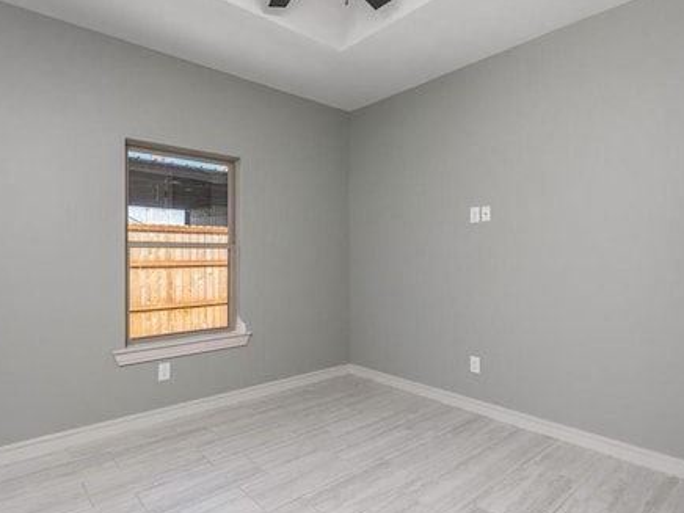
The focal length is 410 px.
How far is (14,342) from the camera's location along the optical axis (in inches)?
101

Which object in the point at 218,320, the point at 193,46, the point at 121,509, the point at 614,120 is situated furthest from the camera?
the point at 218,320

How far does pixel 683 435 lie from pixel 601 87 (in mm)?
2092

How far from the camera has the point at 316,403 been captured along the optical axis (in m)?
3.46

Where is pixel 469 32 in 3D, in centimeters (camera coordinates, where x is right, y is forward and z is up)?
(88, 281, 154)

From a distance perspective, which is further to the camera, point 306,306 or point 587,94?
point 306,306

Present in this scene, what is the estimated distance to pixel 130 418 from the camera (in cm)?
298

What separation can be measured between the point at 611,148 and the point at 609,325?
3.60 ft

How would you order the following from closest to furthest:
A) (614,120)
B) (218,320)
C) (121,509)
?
1. (121,509)
2. (614,120)
3. (218,320)

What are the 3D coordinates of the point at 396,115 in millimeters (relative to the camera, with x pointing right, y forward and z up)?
(516, 3909, 1338)

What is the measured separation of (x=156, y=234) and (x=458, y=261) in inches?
95.3

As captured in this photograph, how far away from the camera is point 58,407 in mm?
2717

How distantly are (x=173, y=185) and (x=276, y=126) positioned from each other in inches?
42.5

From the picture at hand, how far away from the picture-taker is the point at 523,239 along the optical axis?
2.95 m

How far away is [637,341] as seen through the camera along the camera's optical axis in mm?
2419

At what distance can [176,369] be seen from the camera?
126 inches

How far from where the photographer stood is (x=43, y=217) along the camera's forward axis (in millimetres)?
2676

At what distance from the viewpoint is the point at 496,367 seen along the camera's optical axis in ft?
10.2

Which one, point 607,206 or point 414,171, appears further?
point 414,171

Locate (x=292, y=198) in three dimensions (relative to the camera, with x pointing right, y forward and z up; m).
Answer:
(-0.46, 3.93, 0.55)

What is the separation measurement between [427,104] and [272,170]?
4.93ft

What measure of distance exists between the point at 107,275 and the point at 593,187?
329cm

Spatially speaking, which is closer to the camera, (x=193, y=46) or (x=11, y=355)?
(x=11, y=355)
